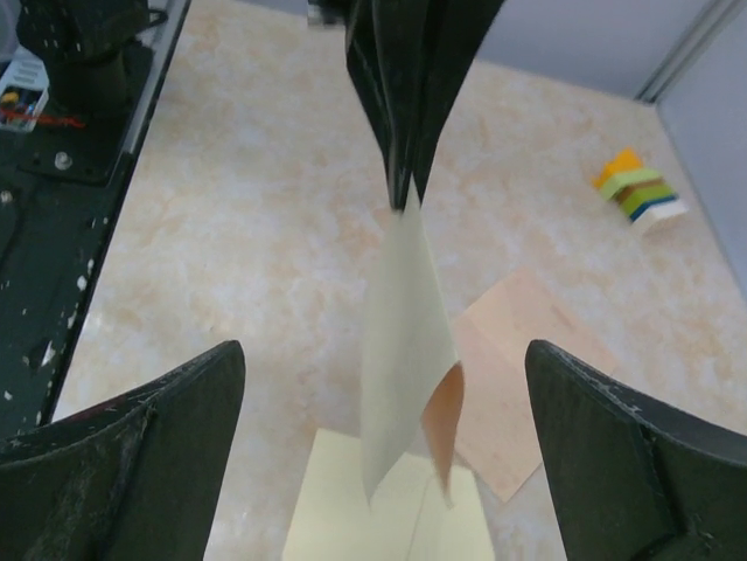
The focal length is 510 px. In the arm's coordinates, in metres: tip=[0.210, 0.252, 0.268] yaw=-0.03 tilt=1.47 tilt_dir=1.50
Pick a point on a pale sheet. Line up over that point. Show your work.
Pale sheet: pixel (406, 528)
Going straight down, the gripper lands at: (277, 509)
Gap right in the picture ≈ 0.095 m
Gap up in the picture ≈ -0.009 m
Picture right, in the arm's axes = (cos(yaw), sin(yaw)) = (cos(-0.03), sin(-0.03)) = (1.000, -0.030)
Picture up, in the arm's axes = (-sin(yaw), cos(yaw)) = (0.030, 1.000)
Move = gap right · picture right + gap up · picture up = 0.095 · (1.000, -0.030) + (-0.009) · (0.030, 1.000) = (0.095, -0.012) m
New position = tip + move = (0.210, 0.252) + (0.095, -0.012) = (0.305, 0.240) m
Length of the move = √(0.095² + (-0.012)²) = 0.096 m
Lined up before moving (within 0.02 m)? 0.096 ≥ 0.02, so no
